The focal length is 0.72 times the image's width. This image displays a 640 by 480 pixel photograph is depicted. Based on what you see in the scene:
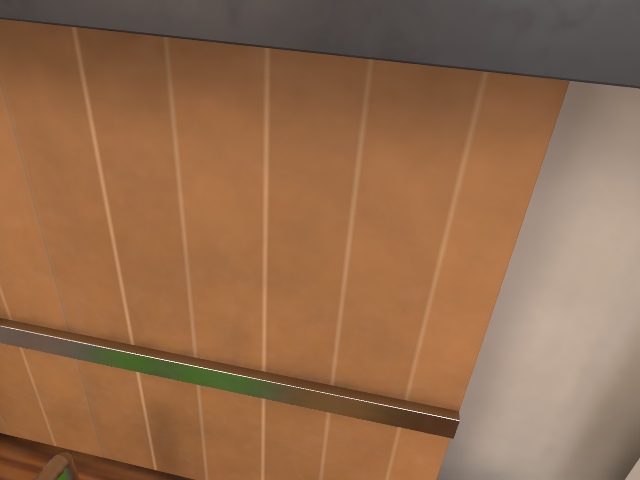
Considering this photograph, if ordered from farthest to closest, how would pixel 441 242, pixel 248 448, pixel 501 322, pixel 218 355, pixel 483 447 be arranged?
pixel 483 447 > pixel 501 322 > pixel 248 448 > pixel 218 355 > pixel 441 242

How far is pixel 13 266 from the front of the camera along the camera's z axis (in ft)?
2.785

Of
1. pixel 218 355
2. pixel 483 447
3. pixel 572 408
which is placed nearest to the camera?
pixel 218 355

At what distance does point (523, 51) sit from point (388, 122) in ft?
0.991

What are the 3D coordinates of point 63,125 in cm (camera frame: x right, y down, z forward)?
(-37.4, -16.7, 68.2)

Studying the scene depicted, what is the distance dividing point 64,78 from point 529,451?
1.335 meters

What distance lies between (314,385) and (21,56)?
2.229 feet

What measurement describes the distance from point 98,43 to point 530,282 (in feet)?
2.934

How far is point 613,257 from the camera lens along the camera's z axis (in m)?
0.923

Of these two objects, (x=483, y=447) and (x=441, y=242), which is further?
(x=483, y=447)

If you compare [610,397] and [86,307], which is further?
[610,397]

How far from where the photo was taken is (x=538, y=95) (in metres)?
0.538

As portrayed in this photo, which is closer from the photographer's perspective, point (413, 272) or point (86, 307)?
point (413, 272)

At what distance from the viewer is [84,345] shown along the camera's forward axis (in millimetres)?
890

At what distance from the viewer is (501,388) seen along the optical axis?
45.12 inches

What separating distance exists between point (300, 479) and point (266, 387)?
0.971 ft

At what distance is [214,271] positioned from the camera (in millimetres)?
763

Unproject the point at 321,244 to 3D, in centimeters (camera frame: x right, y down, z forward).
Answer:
(0.2, 0.7, 69.7)

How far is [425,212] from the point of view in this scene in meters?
0.638

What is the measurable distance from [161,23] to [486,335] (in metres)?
0.973

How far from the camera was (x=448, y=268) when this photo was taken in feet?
2.214

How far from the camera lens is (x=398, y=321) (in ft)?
2.428

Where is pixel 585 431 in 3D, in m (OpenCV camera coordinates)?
(0.661, 0.477, 1.162)
